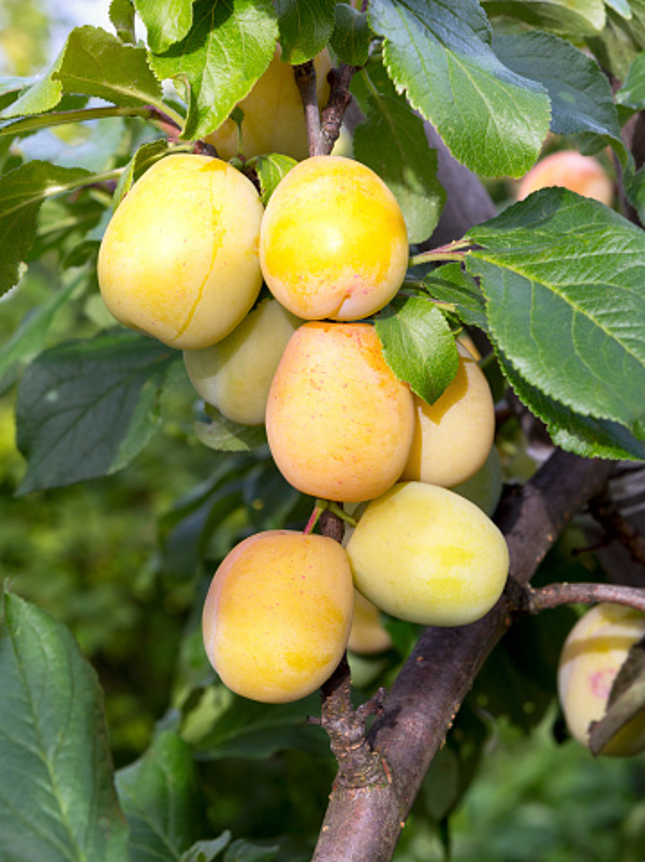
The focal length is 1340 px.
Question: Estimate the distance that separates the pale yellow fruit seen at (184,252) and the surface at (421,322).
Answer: 6.2 centimetres

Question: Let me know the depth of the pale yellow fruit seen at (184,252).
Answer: 32.9 centimetres

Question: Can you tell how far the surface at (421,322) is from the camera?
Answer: 33.7 centimetres

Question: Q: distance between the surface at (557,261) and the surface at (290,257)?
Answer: 6.7 centimetres

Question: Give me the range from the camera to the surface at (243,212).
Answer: 33.6 centimetres

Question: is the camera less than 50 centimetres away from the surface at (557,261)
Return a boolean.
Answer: true

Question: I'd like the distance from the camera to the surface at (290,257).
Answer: 32.0 centimetres

